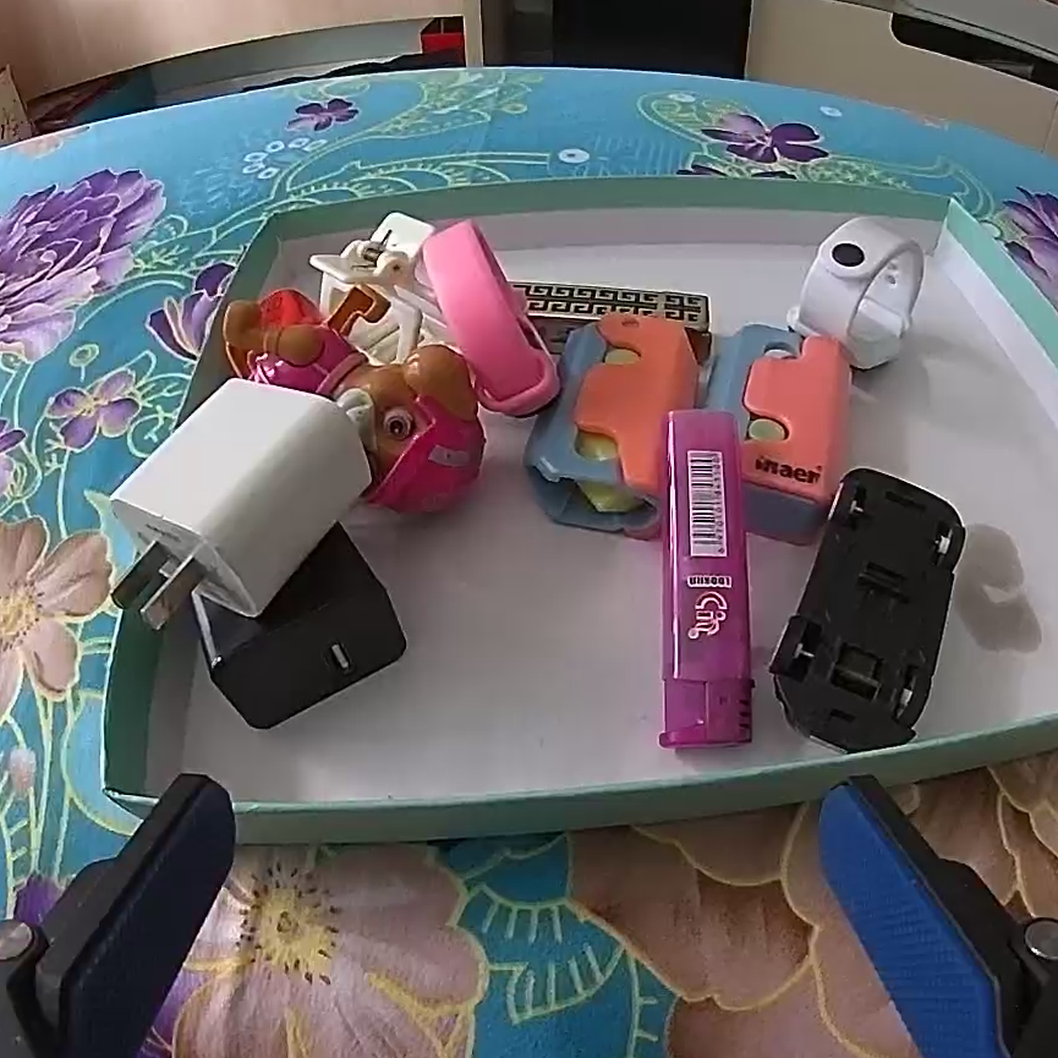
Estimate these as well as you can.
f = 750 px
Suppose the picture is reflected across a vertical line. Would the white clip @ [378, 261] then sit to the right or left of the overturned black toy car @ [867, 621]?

Right.

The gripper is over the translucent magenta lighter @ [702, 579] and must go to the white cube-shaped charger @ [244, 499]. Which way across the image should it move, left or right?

Left.

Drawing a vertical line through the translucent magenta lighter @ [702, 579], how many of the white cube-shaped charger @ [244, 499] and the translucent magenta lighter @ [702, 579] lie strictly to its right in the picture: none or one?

None.

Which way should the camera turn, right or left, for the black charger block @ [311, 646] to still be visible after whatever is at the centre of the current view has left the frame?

Left.

